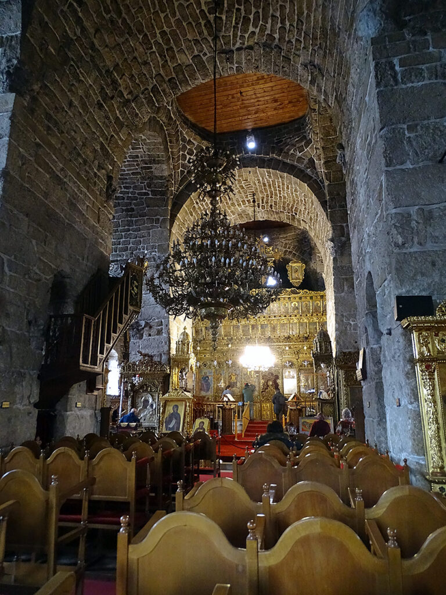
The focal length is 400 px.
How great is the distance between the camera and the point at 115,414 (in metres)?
16.1

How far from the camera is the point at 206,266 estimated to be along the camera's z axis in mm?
7762

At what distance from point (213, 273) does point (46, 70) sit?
4168 mm

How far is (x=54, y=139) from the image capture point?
21.0ft

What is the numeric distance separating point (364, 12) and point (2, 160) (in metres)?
4.87

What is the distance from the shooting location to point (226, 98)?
456 inches

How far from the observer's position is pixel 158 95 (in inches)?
344

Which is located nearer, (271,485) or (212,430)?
(271,485)

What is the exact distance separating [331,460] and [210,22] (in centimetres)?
781

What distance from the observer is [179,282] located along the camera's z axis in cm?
846

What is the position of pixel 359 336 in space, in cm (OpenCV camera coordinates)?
(222, 63, 655)

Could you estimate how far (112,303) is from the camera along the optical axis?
7.30 m

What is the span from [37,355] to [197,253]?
3.41 metres

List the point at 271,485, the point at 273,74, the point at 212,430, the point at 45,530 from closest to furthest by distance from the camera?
the point at 45,530
the point at 271,485
the point at 273,74
the point at 212,430

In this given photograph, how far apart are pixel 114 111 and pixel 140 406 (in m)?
7.91

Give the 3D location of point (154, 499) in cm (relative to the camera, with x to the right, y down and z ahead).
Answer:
(-85, 253, 507)

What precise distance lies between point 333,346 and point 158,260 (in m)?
5.96

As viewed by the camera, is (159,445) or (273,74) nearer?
(159,445)

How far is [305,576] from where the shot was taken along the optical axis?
1.59 m

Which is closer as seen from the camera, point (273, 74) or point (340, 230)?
point (273, 74)

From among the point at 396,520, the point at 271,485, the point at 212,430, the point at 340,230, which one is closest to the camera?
the point at 396,520

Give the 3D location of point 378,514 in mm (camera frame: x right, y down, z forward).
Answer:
(866, 1205, 2248)

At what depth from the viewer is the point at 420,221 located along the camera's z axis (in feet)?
13.6
